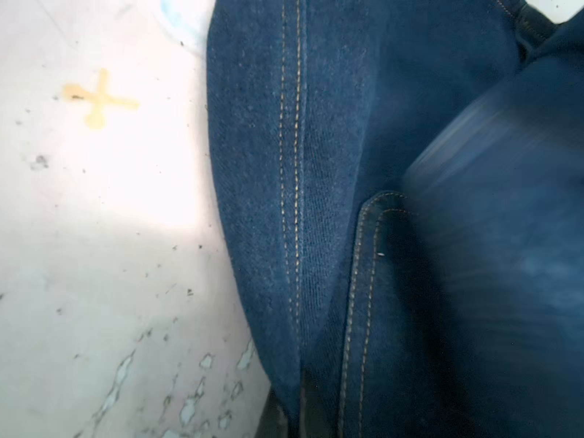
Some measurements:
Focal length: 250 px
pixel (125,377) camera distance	8 cm.
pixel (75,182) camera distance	9 cm.
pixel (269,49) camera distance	11 cm.
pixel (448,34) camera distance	17 cm.
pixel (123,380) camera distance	8 cm.
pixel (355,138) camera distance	11 cm.
